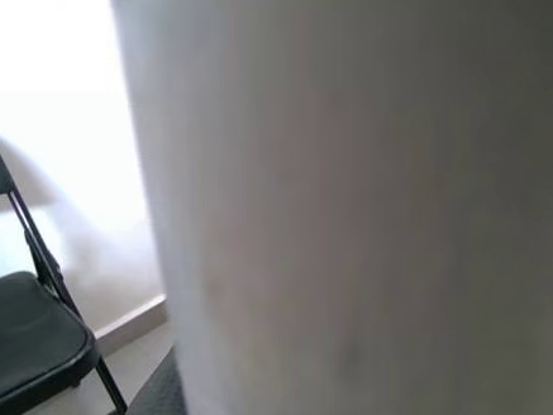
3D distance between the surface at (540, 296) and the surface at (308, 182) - 2.6 cm
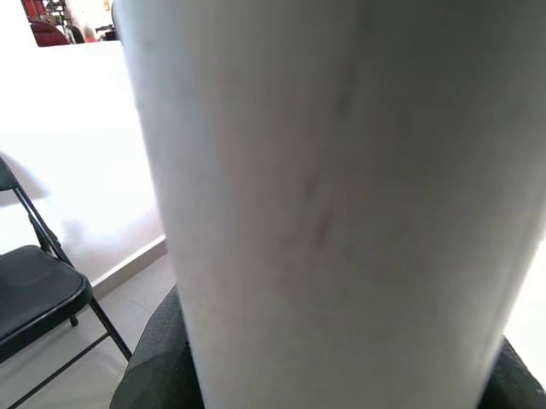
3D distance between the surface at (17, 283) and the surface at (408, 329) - 96.8 cm
